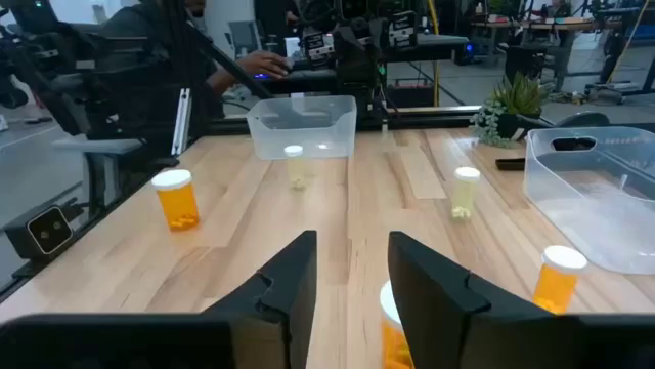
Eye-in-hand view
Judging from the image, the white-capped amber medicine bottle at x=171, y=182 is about 7.5 cm long.
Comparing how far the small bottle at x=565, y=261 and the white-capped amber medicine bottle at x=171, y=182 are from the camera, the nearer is the small bottle.
